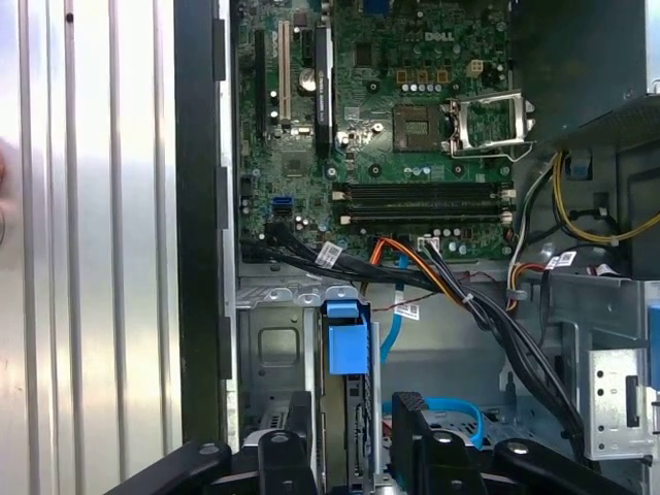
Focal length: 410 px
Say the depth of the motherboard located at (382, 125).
Maybe 36.3cm.
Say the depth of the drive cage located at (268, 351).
Maybe 37.4cm.
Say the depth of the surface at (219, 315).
Maybe 20.4cm.
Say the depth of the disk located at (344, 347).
Maybe 22.1cm.
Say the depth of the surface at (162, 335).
Maybe 37.3cm.
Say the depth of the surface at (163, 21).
Maybe 37.7cm.
